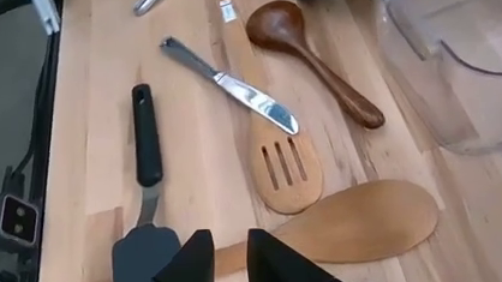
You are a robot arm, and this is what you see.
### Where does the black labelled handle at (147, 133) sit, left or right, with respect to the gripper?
Looks like left.

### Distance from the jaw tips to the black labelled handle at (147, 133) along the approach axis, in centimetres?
28.7 centimetres from the fingertips.

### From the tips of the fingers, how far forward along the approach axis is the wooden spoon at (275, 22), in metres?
0.340 metres from the fingertips.

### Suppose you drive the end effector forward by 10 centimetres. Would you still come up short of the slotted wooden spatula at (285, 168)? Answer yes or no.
Yes

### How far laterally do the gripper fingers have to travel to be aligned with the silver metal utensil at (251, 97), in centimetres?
About 4.1 centimetres to the right.

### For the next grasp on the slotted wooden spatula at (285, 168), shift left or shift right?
Confirmed: right.

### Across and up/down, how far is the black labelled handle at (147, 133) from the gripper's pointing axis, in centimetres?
The in-plane displacement from the gripper axis to the black labelled handle at (147, 133) amounts to 6.2 centimetres to the left and 4.1 centimetres down.

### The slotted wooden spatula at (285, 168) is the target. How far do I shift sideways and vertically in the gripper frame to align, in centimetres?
Shift 6.4 centimetres to the right and 5.5 centimetres down.

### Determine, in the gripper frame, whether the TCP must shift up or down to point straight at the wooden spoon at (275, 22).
To aim directly at the wooden spoon at (275, 22), the end effector must shift, in its own frame, up.

